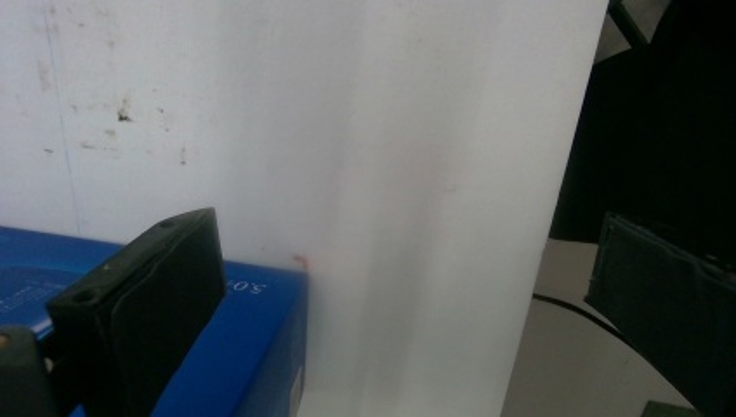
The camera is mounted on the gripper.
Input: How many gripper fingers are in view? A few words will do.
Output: Two gripper fingers
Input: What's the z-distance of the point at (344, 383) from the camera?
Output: about 0.264 metres
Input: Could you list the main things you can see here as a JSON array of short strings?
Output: ["blue box", "white panel with dark marks", "two black gripper fingers", "thin black cable"]
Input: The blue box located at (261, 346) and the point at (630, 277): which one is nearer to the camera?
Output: the point at (630, 277)
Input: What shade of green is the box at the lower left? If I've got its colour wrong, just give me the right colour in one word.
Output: Blue
